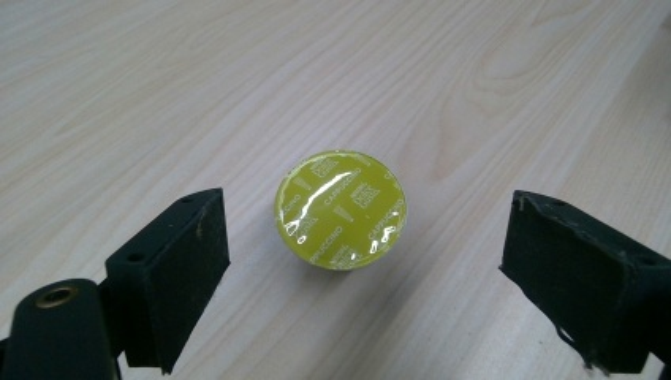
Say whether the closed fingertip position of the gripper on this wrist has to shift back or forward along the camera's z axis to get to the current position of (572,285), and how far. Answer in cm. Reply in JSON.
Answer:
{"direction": "back", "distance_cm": 3.9}

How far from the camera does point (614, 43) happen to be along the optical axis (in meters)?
0.240

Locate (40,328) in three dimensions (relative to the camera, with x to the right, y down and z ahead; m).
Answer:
(-0.047, 0.022, 0.054)

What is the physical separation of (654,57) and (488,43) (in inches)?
4.37

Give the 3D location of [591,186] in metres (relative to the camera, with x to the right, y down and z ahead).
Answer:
(0.138, -0.002, 0.184)

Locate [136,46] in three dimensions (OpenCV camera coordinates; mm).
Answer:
(-142, -103, 243)

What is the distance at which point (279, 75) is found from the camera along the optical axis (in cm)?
22.7

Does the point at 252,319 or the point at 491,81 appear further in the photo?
the point at 491,81

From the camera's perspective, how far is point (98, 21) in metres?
0.258

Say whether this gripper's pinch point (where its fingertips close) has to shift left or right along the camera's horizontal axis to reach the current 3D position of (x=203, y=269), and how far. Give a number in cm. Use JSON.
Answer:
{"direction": "left", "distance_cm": 4.2}

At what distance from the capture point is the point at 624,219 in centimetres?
17.4

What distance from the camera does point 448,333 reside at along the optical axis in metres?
0.148

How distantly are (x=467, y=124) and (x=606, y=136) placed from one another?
0.081 m

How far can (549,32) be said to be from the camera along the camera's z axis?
0.809ft

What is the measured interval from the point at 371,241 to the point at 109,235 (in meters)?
0.134

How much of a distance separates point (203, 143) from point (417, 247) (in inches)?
5.25

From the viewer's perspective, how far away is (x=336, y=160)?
0.482 ft

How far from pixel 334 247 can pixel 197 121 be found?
5.15 inches

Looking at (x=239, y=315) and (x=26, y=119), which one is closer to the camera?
(x=239, y=315)

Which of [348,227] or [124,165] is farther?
[124,165]

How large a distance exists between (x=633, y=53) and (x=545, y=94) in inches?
3.24

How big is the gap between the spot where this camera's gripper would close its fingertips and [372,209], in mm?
24

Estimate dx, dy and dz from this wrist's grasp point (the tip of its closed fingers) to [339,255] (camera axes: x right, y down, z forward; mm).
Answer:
(-8, 17, 16)

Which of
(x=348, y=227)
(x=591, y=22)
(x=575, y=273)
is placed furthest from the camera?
(x=591, y=22)

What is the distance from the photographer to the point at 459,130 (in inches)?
7.97

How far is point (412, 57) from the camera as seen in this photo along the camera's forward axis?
0.767 feet

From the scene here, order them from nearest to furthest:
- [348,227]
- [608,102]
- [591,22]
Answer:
1. [348,227]
2. [608,102]
3. [591,22]
